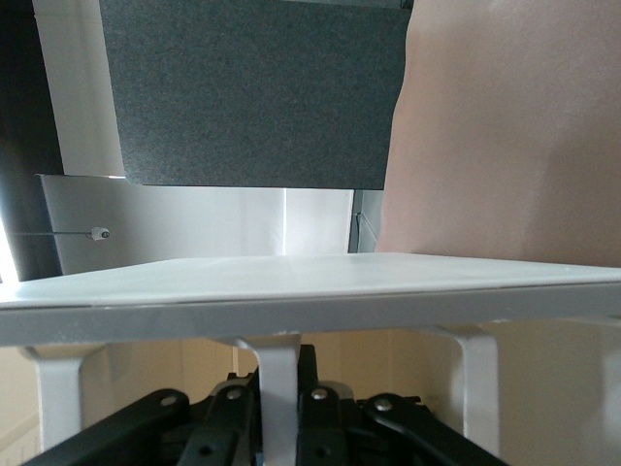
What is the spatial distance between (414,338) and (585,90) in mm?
161

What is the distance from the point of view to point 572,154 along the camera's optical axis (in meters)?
0.207

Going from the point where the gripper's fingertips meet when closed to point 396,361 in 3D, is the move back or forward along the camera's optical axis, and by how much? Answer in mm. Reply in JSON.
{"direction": "forward", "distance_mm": 39}

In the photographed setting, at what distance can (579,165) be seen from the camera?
202mm

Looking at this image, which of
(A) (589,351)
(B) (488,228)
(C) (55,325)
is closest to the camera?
(C) (55,325)

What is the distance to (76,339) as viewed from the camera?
0.348 feet

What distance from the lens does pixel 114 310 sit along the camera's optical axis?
4.19 inches

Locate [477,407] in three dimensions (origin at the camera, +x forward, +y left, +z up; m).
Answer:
(0.126, -0.055, -0.057)

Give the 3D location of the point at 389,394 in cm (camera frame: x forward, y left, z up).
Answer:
(11.7, -2.4, -4.9)

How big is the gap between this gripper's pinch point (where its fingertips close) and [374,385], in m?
0.077

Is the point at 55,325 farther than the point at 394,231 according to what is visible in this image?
No

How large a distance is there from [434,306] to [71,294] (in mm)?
113

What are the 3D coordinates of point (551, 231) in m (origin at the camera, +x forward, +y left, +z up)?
(0.223, -0.142, 0.003)

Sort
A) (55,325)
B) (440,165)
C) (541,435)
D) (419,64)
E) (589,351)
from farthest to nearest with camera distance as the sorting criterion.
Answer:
1. (419,64)
2. (440,165)
3. (541,435)
4. (589,351)
5. (55,325)

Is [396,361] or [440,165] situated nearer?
[396,361]

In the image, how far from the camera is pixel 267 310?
111 millimetres

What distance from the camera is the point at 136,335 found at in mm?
108

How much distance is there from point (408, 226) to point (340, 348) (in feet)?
0.917

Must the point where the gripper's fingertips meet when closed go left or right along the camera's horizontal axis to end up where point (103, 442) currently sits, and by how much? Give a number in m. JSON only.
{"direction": "left", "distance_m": 0.044}

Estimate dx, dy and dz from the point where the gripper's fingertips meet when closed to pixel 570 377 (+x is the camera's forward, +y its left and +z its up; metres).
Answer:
(0.008, -0.129, -0.002)

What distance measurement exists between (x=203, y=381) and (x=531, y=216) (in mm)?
228

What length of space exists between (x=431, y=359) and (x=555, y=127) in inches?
6.41

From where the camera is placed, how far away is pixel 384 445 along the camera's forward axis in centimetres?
10.6

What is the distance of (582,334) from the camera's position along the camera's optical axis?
0.163 metres

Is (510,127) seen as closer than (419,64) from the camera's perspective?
Yes

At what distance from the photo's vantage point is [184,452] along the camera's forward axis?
87 mm

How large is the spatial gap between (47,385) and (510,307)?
0.144 meters
